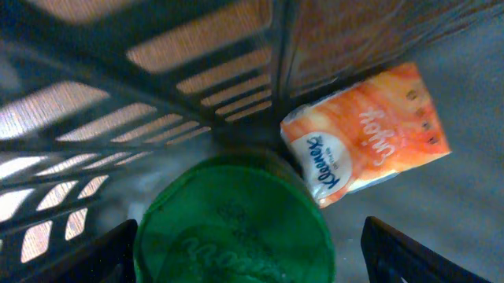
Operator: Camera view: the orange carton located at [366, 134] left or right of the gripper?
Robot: Easy: right.
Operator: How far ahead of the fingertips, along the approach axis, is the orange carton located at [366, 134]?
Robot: Around 4.7 centimeters forward.
